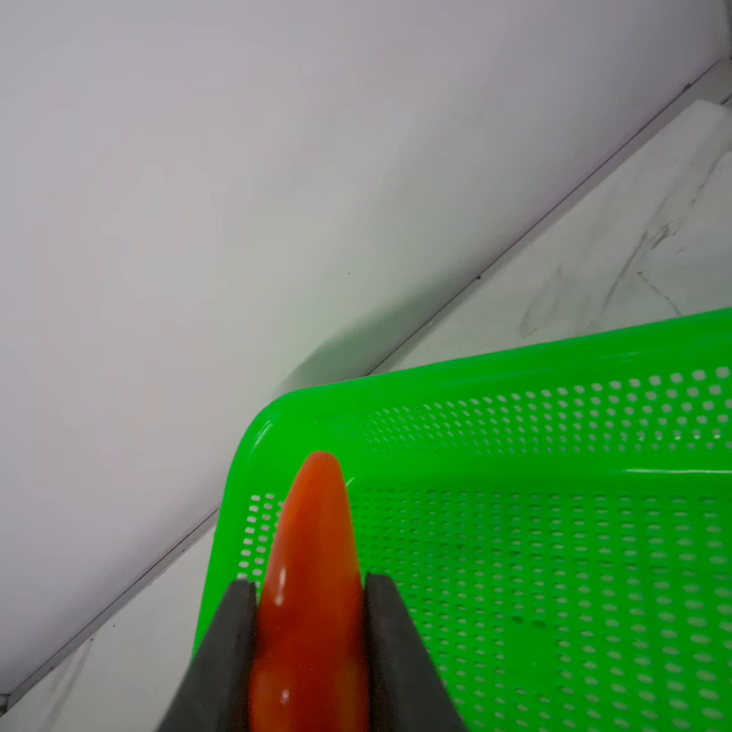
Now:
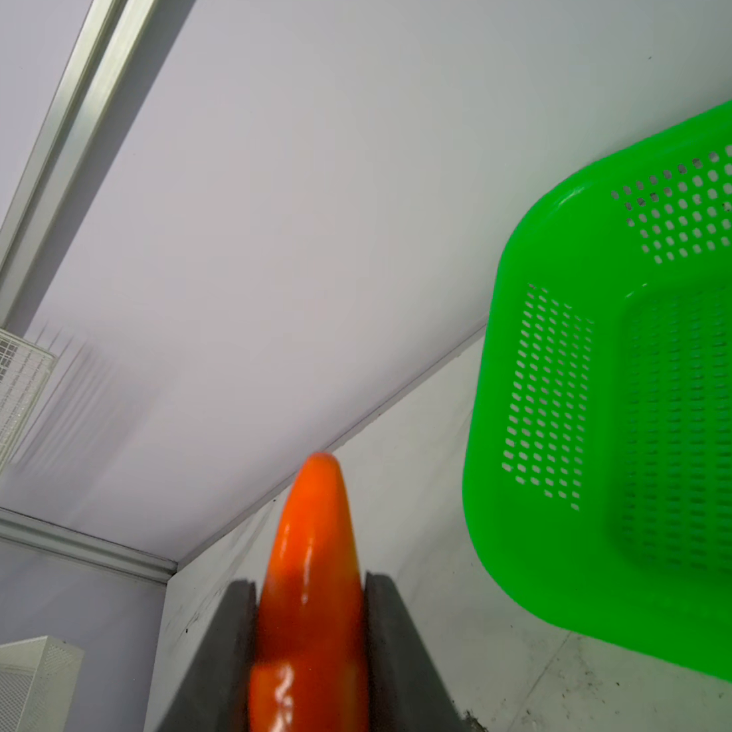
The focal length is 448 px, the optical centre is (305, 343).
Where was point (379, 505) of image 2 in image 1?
[173, 662]
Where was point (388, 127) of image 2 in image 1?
[112, 345]
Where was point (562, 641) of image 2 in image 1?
out of view
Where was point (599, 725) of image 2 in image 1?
out of view
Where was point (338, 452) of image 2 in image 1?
[145, 591]
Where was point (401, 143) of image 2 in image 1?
[131, 355]
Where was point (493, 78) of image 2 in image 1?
[206, 302]
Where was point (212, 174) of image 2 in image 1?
out of view
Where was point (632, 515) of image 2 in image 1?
hidden
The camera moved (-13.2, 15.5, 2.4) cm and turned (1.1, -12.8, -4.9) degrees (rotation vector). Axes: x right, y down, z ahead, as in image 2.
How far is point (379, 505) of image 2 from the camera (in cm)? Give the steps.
Same point in image 1: (173, 662)
Lens distortion: small, but non-square pixels can throw off triangulation
Depth ≈ 45.4 cm
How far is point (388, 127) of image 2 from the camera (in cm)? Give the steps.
Same point in image 1: (112, 345)
Lens distortion: small, but non-square pixels can throw off triangulation
Depth ≈ 34.5 cm
